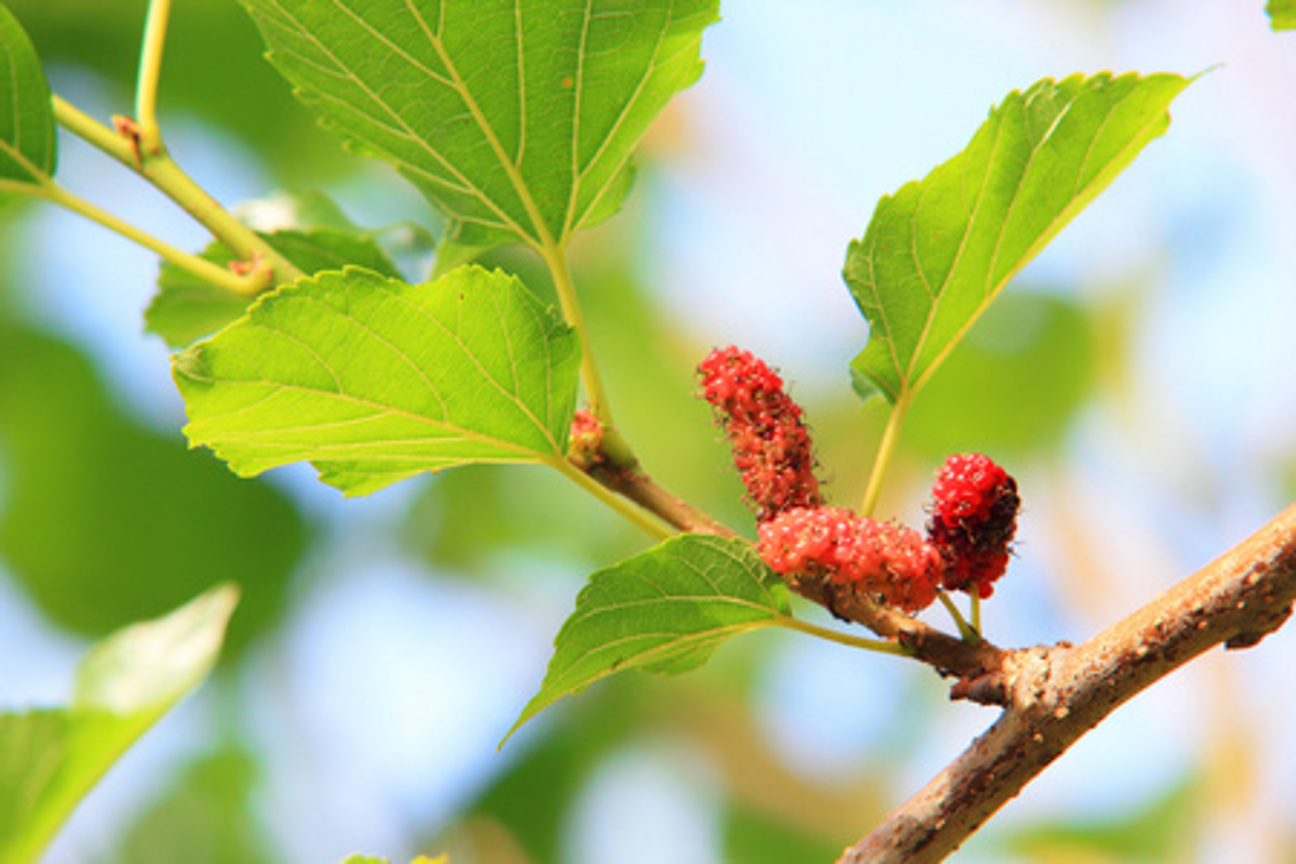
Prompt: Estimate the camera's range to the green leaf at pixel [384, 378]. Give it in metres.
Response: The green leaf at pixel [384, 378] sits about 0.243 metres away.

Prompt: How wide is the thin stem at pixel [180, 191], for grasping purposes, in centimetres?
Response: Probably around 0.4 centimetres.

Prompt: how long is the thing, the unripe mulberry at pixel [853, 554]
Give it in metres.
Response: It measures roughly 0.021 metres.

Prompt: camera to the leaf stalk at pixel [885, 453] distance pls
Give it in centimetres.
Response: It's roughly 26.4 centimetres from the lens.

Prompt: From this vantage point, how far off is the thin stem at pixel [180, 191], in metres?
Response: I'd estimate 0.277 metres.

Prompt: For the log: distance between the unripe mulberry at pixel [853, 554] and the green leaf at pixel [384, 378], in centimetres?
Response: Around 5.8 centimetres.

